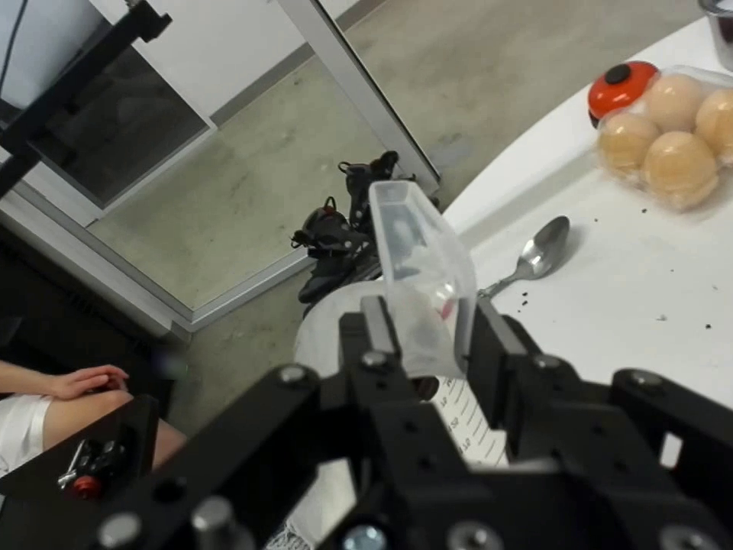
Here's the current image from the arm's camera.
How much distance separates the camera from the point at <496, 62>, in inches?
87.0 in
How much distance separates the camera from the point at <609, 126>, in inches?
18.4 in
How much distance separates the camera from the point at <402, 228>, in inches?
7.6 in
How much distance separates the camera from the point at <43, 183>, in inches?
120.0 in
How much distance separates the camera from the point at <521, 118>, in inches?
75.7 in
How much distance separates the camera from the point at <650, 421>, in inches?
4.7 in
